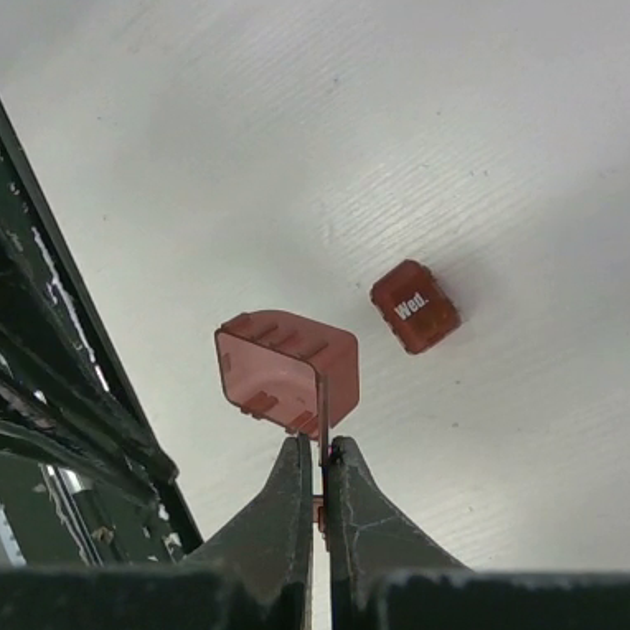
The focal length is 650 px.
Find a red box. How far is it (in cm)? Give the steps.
Pixel: (411, 300)
Edge pixels: (391, 271), (439, 341)
Size in the image = √((439 − 391)² + (341 − 271)²) = 85 px
True size ≈ 3.9 cm
Distance = focal length × true size / size in the image = 650 × 3.9 / 85 = 29.8 cm
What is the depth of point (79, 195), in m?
0.388
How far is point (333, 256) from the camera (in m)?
0.332
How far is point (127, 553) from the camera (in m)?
0.384
